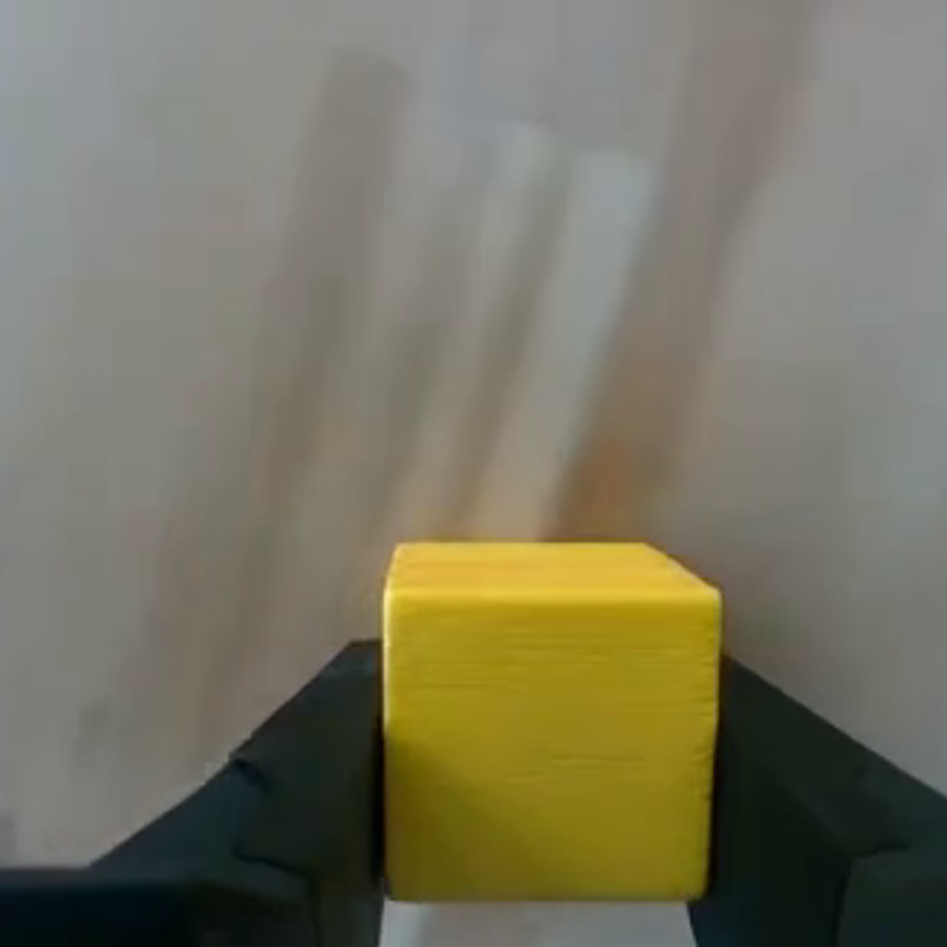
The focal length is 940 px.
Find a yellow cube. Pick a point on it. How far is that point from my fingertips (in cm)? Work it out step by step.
Where the fingertips would meet: at (528, 691), depth ≈ 11.0 cm
Yellow cube: at (547, 636), depth ≈ 8.1 cm
Ahead = object depth - fingertip depth = 8.1 - 11.0 = -2.9 cm
Right of the fingertips ≈ -0.1 cm
Down from the fingertips ≈ -1.0 cm
Straight-line distance = √(ahead² + right² + down²) = √((-2.9)² + (-0.1)² + (-1.0)²) = 3.1 cm
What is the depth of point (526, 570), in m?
0.092
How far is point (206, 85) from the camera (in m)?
0.106
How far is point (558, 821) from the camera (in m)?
0.083
